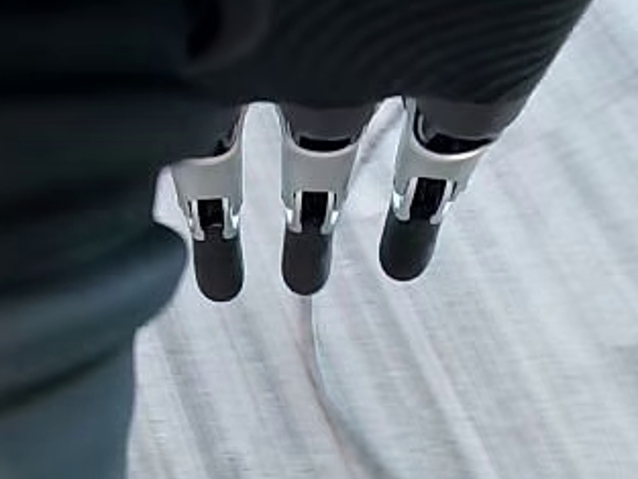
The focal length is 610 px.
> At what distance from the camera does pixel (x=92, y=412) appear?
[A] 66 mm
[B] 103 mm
A
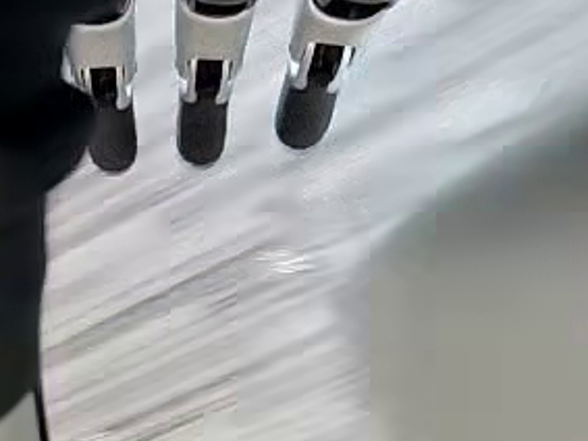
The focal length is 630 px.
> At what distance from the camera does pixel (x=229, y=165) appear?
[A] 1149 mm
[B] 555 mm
B
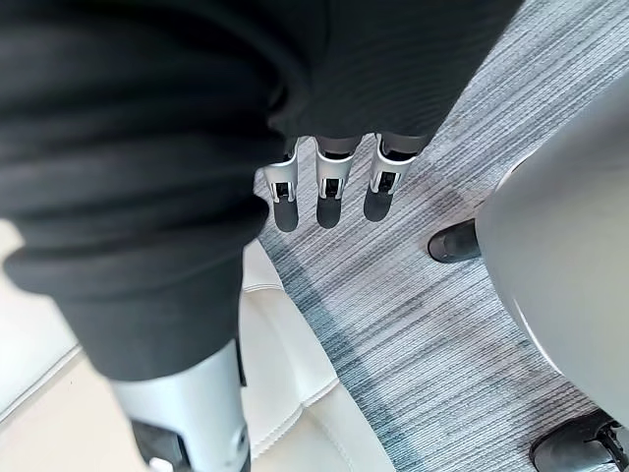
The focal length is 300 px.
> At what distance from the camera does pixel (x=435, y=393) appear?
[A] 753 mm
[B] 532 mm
B
